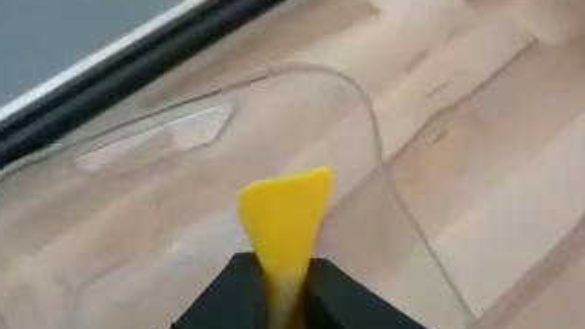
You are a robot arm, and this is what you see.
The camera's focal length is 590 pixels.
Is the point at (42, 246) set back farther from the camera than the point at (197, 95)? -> No
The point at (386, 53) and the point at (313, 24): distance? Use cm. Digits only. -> 5.3
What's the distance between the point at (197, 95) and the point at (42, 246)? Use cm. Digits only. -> 13.3
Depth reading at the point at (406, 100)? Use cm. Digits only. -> 38.7
